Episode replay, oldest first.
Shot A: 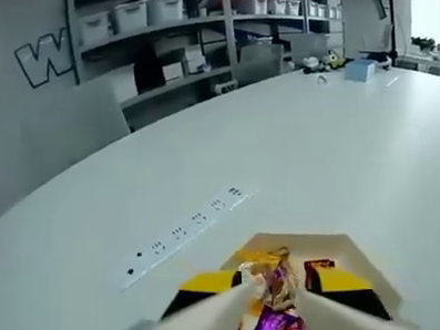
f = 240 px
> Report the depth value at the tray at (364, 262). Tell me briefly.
Around 0.20 metres.
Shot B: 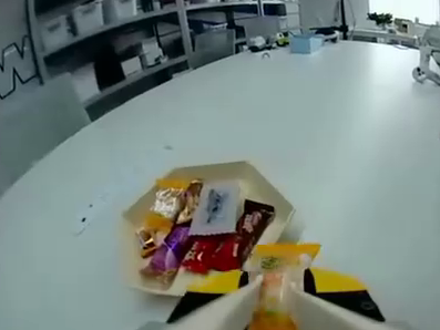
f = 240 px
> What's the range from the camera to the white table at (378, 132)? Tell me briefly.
I'd say 0.36 metres.
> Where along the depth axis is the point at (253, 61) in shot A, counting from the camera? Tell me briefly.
2.12 metres, roughly.
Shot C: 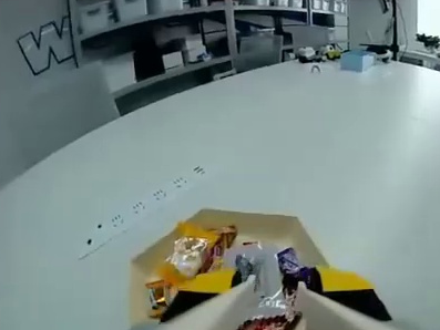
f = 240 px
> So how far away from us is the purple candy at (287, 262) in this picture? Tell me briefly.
The purple candy at (287, 262) sits about 0.21 metres away.
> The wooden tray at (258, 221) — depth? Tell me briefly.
Roughly 0.26 metres from the viewpoint.
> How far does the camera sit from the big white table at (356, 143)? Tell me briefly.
The depth is 0.40 metres.
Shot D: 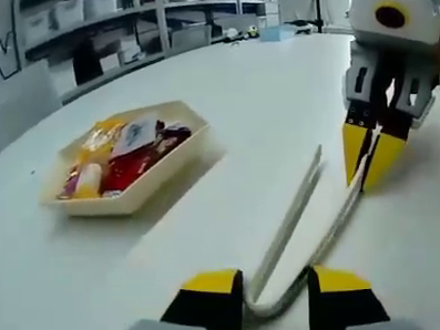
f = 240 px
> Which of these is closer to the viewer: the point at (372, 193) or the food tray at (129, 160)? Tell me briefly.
The point at (372, 193) is nearer.
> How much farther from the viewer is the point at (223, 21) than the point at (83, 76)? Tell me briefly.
0.52 metres.
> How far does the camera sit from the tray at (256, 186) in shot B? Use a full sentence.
The tray at (256, 186) in shot B sits about 0.30 metres away.
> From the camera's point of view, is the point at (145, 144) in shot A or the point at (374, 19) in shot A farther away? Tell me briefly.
The point at (374, 19) in shot A, I'd say.
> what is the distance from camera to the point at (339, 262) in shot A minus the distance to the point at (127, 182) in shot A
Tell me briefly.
Approximately -0.30 metres.
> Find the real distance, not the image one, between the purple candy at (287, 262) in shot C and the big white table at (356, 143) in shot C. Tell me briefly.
About 0.31 metres apart.
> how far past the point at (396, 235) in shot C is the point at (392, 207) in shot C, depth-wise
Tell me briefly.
0.04 metres, approximately.
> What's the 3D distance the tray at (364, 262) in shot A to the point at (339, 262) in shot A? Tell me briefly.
Straight line: 0.03 metres.
